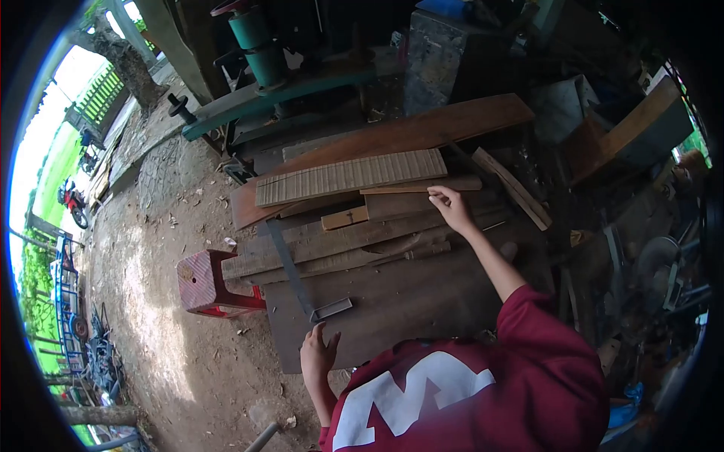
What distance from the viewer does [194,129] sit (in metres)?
0.53

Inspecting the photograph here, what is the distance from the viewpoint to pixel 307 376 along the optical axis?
330 mm

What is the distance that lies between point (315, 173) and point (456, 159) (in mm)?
356

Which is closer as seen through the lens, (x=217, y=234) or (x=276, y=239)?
(x=276, y=239)

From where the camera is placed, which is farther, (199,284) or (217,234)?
(217,234)

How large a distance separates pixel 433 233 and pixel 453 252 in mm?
78

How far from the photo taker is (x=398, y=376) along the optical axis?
267mm

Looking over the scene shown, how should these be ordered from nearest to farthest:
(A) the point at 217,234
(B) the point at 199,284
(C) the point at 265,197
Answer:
(C) the point at 265,197
(B) the point at 199,284
(A) the point at 217,234

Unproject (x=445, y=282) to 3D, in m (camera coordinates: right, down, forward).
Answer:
(0.213, 0.146, 0.568)

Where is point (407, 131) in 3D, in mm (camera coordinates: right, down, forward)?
(117, -260, 587)

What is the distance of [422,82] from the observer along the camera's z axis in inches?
48.46

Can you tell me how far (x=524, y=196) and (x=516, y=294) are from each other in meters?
0.35

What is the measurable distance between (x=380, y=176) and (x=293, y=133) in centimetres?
35.2

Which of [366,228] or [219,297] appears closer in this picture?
[366,228]

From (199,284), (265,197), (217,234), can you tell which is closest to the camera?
(265,197)

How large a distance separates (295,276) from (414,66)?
4.387 ft

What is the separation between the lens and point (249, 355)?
1222 millimetres

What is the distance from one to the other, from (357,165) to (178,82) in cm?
328.0

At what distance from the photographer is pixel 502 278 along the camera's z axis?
0.36 metres

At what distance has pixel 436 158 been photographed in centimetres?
53.4

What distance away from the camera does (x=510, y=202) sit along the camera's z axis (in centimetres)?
55.0

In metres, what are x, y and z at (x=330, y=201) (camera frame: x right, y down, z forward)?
(-0.087, -0.065, 0.591)

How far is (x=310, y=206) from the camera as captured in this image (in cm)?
59.6
